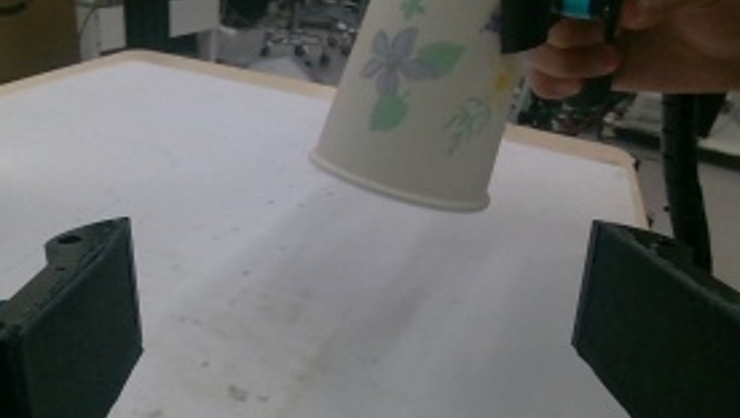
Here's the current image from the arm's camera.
> I need the depth offset of the surface at [414, 381] relative to the surface at [127, 403], please.
[a] 0.017 metres
[b] 0.079 metres
[c] 0.037 metres
[c] 0.037 metres
> Work out how far the surface at [175, 293] is from the camera's viewpoint.
[a] 0.266 metres
[b] 0.183 metres
[a] 0.266 metres
> Given the surface at [272, 6] and the surface at [553, 250], return the one farther from the camera.
[a] the surface at [272, 6]
[b] the surface at [553, 250]
[a] the surface at [272, 6]
> For the log: distance between the surface at [414, 381] and the surface at [175, 293]?
[a] 0.173 metres
[b] 0.117 metres
[b] 0.117 metres
> From the camera's point of view, is the surface at [288, 49] or the surface at [596, 413] farther away?
[a] the surface at [596, 413]
[b] the surface at [288, 49]
[b] the surface at [288, 49]
> Distance from the surface at [596, 413] to the surface at [127, 403]?
[a] 0.185 metres
[b] 0.098 metres
[a] 0.185 metres
